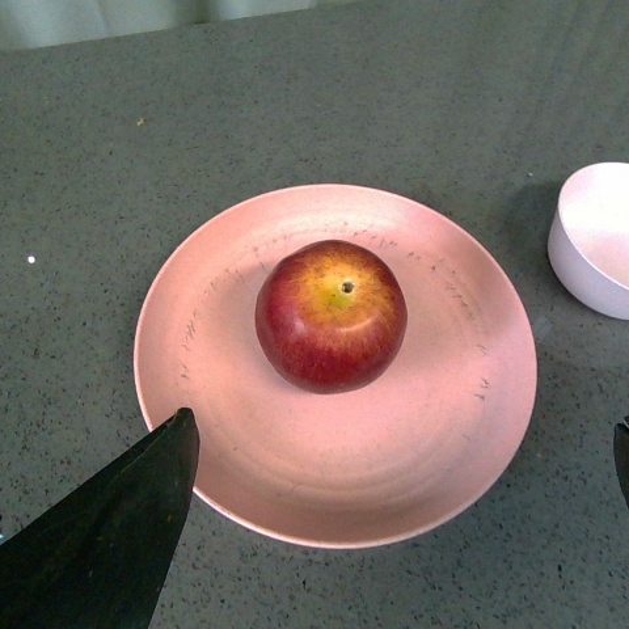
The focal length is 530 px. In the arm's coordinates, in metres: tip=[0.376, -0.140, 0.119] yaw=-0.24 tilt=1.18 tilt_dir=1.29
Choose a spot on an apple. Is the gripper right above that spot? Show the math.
Apple: at (332, 315)
Spot straight below the gripper: (326, 599)
Error right in the image ≈ -0.007 m
Error up in the image ≈ 0.105 m
Image right, in the arm's axes = (cos(yaw), sin(yaw)) = (cos(-0.24), sin(-0.24)) = (0.971, -0.238)
Image up, in the arm's axes = (-sin(yaw), cos(yaw)) = (0.238, 0.971)
Move = error right × image right + error up × image up = -0.007 × (0.971, -0.238) + 0.105 × (0.238, 0.971) = (0.018, 0.104) m
New position = tip + move = (0.376, -0.140) + (0.018, 0.104) = (0.394, -0.036) m
Length of the move = √(0.018² + 0.104²) = 0.106 m
Lined up (within 0.02 m)? 0.106 ≥ 0.02, so no
